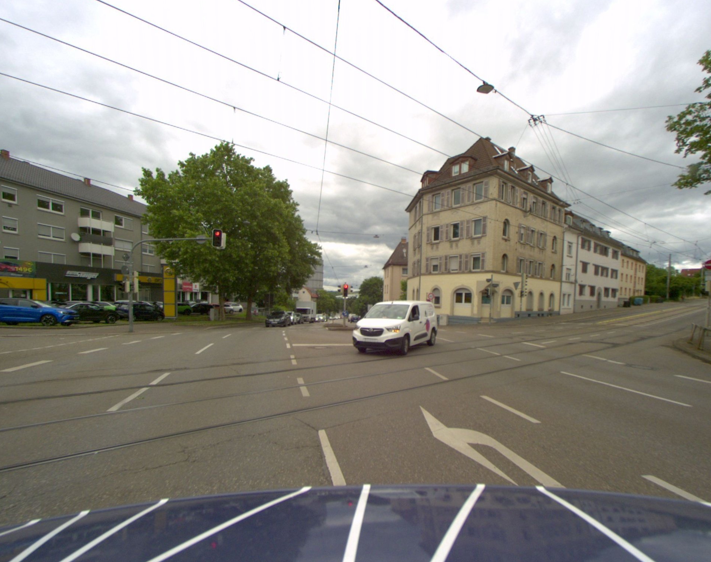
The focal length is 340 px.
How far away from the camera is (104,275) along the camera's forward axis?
37.8m

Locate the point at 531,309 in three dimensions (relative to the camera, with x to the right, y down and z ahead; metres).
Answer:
(17.71, 2.95, 32.98)

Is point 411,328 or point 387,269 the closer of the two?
point 411,328

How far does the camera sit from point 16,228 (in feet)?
113

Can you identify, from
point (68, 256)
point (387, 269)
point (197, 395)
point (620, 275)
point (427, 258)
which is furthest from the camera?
point (387, 269)

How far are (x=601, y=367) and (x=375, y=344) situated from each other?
22.9 ft

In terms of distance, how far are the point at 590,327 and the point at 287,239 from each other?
104 feet

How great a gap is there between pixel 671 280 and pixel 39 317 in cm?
10522

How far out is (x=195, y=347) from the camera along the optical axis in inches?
523

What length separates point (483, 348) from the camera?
1354 cm

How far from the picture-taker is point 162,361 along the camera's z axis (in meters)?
10.1

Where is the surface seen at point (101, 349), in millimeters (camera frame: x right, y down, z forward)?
(-9352, 2587, 12653)

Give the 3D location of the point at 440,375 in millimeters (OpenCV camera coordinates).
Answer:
(2177, 2406, 8306)

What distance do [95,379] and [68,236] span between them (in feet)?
133

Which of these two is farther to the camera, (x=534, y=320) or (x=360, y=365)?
(x=534, y=320)

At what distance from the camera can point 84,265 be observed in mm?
40015

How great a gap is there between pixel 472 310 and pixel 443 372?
2302 cm

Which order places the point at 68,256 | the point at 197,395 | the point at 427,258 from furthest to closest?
the point at 68,256, the point at 427,258, the point at 197,395

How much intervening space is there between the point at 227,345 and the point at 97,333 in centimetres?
1060

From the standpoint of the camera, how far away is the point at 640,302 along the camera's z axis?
56705mm

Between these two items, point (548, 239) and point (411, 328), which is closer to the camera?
point (411, 328)

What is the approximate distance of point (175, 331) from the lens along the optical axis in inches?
884

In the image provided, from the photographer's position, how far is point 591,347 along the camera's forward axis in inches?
569
